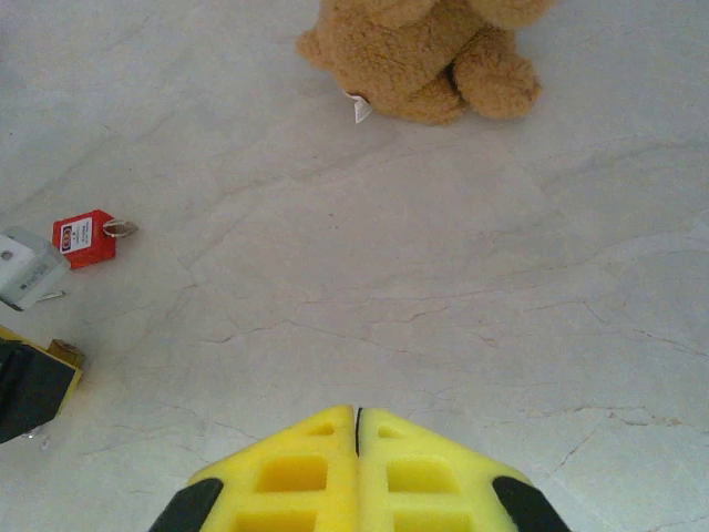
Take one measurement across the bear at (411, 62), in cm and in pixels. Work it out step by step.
True size ≈ 16.3 cm
Edge pixels: (310, 62), (531, 62)
Size in the image = 531 − 310 = 221 px
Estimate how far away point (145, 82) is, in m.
0.43
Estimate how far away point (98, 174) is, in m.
0.40
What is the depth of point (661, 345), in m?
0.27
